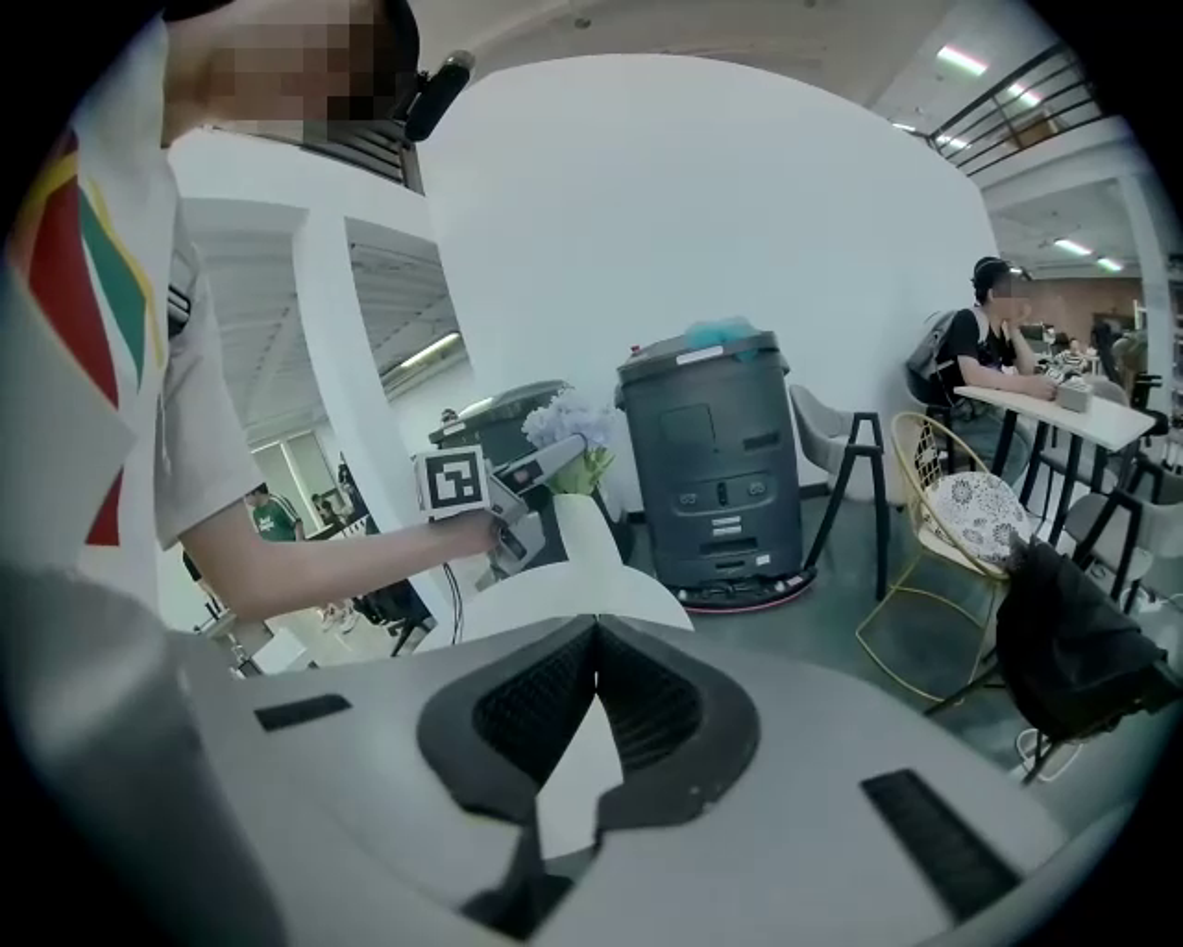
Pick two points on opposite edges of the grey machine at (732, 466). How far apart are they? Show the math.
Physical span: about 55.3 cm
Edges: (640, 486), (796, 453)
Span in the image = sqrt((796 - 640)^2 + (486 - 453)^2) = 159 px
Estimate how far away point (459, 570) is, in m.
1.442
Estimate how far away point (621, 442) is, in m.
1.656
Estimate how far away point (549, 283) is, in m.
1.466
